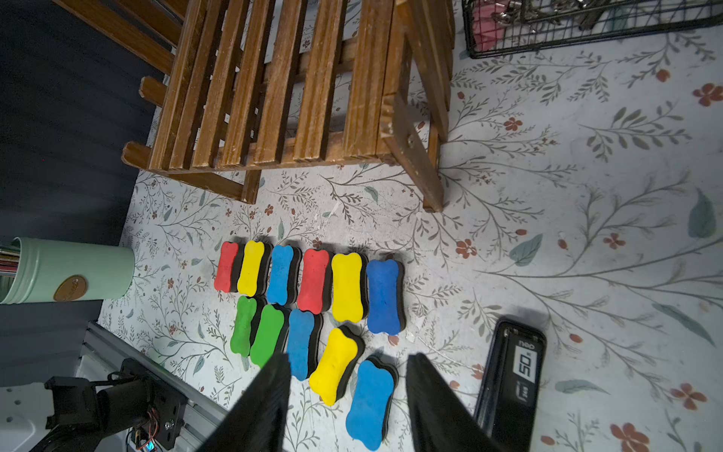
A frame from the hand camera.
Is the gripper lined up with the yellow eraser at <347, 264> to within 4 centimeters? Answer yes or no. no
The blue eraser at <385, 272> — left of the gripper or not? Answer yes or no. no
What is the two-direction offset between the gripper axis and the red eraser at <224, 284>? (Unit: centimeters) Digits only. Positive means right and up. -19.2, -16.3
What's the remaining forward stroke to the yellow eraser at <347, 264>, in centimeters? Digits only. 18.1
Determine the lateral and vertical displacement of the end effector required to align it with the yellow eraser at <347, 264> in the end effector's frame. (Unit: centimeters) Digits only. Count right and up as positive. -0.5, -8.5
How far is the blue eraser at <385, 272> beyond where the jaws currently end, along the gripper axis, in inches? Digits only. 6.2
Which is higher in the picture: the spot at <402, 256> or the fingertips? the spot at <402, 256>
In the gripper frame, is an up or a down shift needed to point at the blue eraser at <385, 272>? down
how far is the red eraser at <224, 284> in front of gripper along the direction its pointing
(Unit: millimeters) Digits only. 239
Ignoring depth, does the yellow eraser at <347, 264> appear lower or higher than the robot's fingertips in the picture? higher
